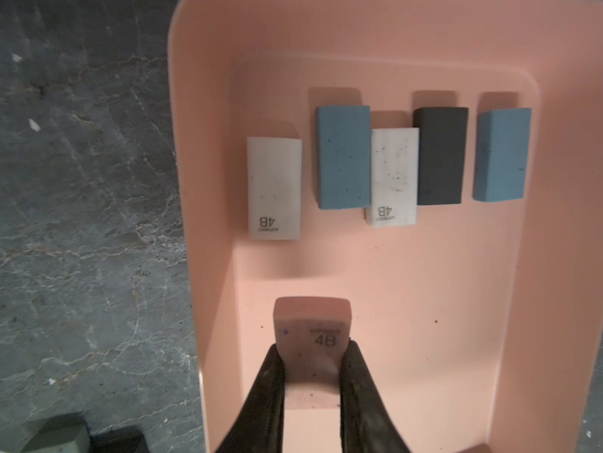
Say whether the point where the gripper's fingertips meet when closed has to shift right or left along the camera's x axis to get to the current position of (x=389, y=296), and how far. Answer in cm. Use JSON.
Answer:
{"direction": "right", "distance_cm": 4.4}

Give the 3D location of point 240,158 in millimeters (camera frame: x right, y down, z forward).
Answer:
(-28, -29, 117)

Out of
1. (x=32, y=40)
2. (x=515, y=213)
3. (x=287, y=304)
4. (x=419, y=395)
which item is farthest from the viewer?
(x=419, y=395)

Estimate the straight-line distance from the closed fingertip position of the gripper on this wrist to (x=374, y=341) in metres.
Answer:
0.062

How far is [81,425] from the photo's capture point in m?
0.141

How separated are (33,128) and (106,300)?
0.249 feet

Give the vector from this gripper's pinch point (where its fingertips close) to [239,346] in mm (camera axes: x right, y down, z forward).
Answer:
(-37, 11, 39)

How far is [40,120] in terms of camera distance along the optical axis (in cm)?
10.9

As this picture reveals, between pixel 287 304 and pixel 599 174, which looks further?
pixel 599 174

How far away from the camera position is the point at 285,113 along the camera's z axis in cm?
11.5

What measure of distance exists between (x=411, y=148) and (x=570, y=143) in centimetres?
8.1

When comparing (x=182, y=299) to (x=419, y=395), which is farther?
(x=419, y=395)

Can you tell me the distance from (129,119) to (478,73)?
0.164m

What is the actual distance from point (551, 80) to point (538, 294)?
10.5cm

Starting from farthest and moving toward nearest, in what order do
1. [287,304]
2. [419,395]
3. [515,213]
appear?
[419,395], [515,213], [287,304]

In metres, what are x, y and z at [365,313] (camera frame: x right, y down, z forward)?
(0.035, 0.045, 0.140)

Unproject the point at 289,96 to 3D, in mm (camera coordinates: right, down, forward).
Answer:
(-5, -55, 114)

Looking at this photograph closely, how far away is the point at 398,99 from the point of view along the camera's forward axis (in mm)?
118

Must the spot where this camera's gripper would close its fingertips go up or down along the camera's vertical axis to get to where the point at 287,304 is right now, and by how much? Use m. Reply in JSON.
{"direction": "up", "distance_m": 0.024}

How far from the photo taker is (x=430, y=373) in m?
0.154

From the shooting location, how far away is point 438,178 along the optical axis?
120mm

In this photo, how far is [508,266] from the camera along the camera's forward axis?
14.4cm

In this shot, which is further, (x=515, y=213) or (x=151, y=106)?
(x=515, y=213)

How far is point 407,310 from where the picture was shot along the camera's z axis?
143mm

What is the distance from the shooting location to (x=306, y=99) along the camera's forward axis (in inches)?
4.51

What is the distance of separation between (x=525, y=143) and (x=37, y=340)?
0.256 meters

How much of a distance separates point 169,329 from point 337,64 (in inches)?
5.78
